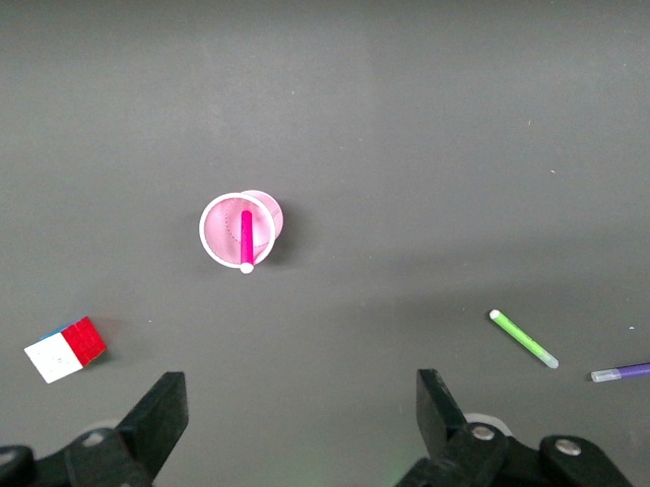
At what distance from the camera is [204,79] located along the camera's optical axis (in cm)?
52.1

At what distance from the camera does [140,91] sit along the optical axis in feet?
1.723

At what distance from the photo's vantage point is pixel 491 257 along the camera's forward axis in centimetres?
56.5

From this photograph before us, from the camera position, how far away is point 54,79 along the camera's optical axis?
524 millimetres

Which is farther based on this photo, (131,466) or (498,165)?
(498,165)

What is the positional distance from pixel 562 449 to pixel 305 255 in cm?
48.3

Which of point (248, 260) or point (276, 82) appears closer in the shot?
point (248, 260)

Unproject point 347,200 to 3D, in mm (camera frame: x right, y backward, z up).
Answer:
(27, -551, 66)

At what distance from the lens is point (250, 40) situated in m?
0.510

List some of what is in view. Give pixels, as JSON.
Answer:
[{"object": "pink cup", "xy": [238, 231]}]

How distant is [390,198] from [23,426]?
2.267ft

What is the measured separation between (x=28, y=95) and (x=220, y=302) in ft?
1.255

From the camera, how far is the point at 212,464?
0.646 metres

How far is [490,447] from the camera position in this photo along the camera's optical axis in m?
0.099

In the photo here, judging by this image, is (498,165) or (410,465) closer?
(498,165)

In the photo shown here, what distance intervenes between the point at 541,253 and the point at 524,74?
246mm

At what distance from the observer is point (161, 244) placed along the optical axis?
0.568m

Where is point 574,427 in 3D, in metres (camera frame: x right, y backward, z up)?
(0.390, -0.618, -0.286)
